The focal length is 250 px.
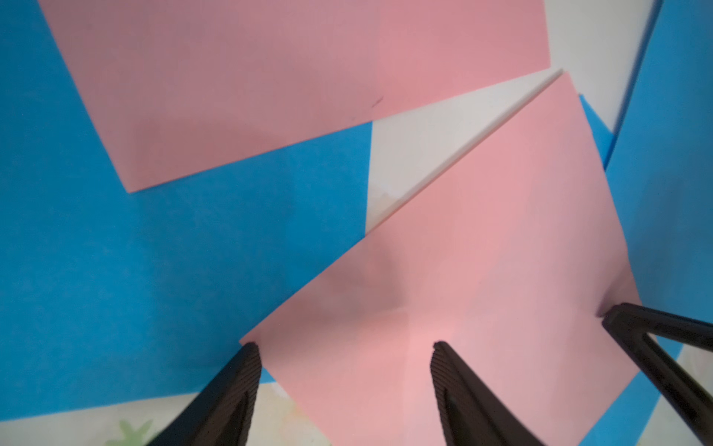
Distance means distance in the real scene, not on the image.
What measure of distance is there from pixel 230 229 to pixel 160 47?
0.058 meters

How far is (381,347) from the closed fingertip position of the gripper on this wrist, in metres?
0.024

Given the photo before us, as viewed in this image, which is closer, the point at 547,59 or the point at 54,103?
the point at 54,103

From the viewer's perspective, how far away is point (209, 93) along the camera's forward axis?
83 millimetres

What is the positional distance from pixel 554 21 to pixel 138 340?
0.215m

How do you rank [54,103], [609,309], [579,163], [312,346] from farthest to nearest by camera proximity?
[609,309] > [579,163] > [312,346] > [54,103]

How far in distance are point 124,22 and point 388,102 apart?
0.087 metres

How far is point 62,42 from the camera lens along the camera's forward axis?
72mm

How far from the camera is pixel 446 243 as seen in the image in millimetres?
115

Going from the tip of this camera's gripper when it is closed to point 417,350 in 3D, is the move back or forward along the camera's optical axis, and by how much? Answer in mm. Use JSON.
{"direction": "forward", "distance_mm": 24}

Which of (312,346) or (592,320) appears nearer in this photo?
(312,346)

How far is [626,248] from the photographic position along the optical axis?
148 millimetres

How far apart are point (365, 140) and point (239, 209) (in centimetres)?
5.3

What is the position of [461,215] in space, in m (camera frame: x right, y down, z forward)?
(0.051, 0.000, 0.115)

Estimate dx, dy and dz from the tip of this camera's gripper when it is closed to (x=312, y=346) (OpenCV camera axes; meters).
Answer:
(-0.016, 0.001, 0.010)

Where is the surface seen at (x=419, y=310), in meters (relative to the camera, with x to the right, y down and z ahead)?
(0.033, 0.041, 0.116)

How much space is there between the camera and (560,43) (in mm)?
120

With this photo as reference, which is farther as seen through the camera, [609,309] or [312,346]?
[609,309]

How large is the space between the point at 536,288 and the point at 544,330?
0.084 feet

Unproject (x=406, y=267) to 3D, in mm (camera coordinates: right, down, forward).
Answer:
(25, 22, 112)

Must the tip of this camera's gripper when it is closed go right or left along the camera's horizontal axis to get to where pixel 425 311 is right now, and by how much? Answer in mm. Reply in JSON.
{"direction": "right", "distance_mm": 35}

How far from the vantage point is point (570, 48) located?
0.122 meters

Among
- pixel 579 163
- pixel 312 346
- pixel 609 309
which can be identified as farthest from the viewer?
pixel 609 309

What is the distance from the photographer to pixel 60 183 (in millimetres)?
76

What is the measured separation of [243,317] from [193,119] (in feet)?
0.226

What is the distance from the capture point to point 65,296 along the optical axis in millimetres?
80

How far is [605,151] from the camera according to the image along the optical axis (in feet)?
0.454
